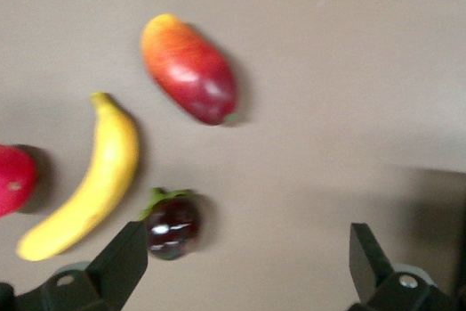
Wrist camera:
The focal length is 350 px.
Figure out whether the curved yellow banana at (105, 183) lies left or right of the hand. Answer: left
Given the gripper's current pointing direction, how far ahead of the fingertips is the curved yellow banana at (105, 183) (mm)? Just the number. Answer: 172
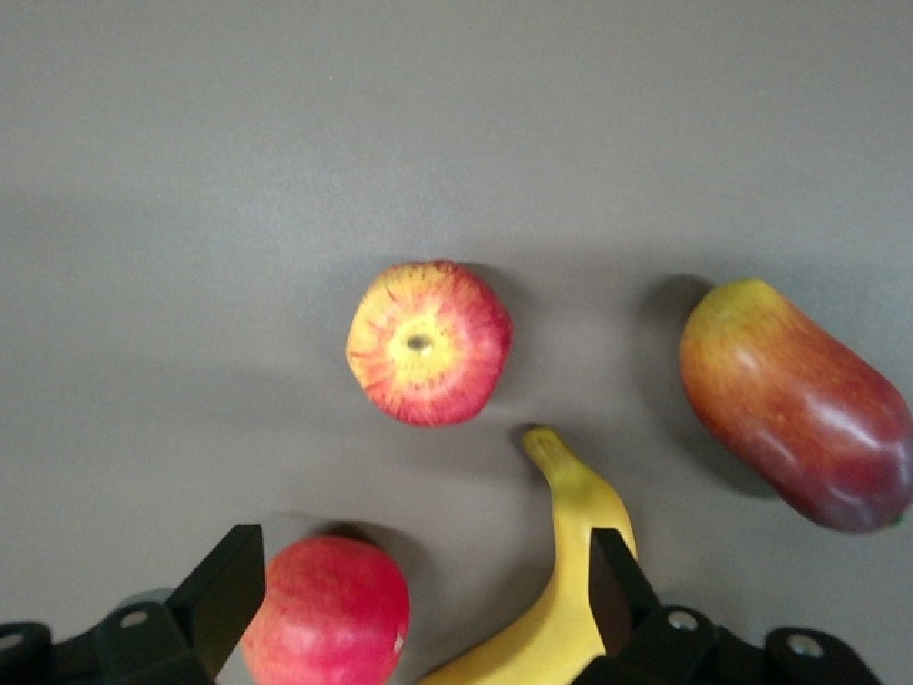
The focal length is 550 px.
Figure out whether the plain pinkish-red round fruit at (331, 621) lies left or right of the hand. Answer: left
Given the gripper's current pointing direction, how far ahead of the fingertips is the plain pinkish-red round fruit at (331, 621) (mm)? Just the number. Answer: 69
